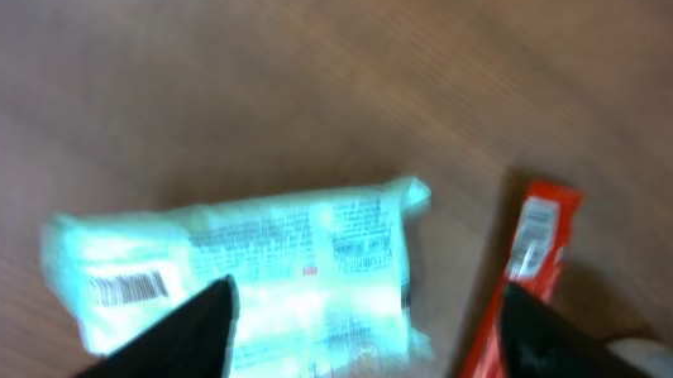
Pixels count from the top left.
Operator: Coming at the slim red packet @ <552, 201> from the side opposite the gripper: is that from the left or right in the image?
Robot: right
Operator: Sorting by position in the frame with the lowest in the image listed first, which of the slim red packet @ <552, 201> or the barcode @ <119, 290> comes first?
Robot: the barcode
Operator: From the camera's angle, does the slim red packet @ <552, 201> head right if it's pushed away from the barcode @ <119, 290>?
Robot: yes
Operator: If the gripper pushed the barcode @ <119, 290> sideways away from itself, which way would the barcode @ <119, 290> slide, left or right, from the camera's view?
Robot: left
